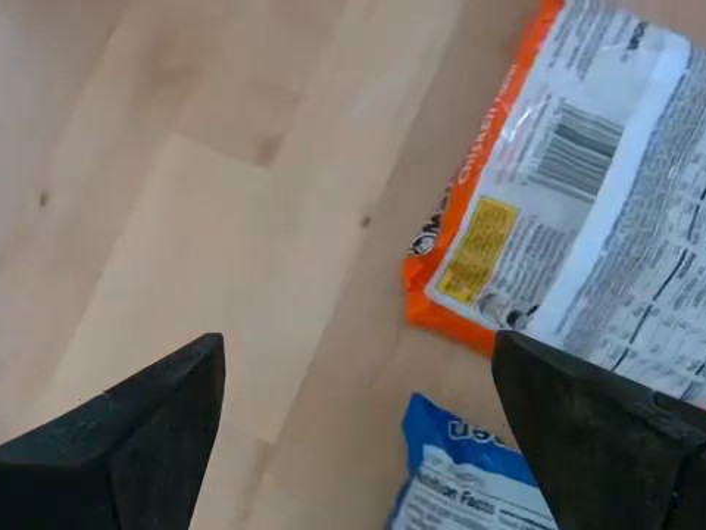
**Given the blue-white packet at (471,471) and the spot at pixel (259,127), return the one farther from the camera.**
My answer is the spot at pixel (259,127).

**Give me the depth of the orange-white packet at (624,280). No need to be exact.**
Maybe 15 cm.

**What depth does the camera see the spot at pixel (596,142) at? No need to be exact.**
Close to 16 cm.

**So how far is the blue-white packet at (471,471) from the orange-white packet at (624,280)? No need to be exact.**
Best guess: 8 cm.

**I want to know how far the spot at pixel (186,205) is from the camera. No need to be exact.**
Estimated at 19 cm.

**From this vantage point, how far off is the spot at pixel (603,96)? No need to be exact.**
16 cm from the camera.

